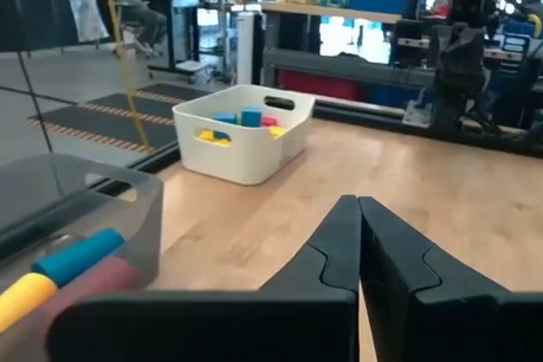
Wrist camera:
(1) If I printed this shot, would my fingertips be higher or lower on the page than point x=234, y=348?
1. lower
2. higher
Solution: 2. higher
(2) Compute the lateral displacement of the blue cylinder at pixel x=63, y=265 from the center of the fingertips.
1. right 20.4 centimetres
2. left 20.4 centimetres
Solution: 2. left 20.4 centimetres
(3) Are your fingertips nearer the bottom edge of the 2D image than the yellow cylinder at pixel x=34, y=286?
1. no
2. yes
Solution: 1. no
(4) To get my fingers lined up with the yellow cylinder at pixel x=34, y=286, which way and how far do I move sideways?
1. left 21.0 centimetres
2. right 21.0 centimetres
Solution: 1. left 21.0 centimetres
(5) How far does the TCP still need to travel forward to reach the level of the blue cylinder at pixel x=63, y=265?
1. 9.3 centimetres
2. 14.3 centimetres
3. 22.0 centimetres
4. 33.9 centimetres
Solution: 2. 14.3 centimetres
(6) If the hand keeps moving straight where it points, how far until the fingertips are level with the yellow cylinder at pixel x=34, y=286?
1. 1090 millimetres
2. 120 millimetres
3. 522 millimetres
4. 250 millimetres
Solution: 2. 120 millimetres
